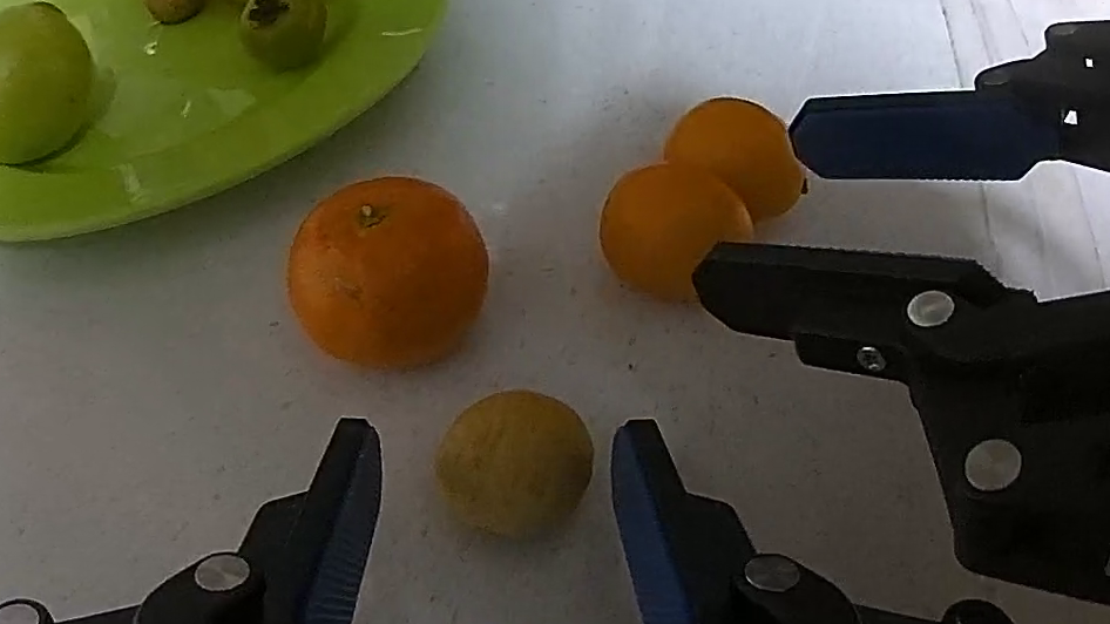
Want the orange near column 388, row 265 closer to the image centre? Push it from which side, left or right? left
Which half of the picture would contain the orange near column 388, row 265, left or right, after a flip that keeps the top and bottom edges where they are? right
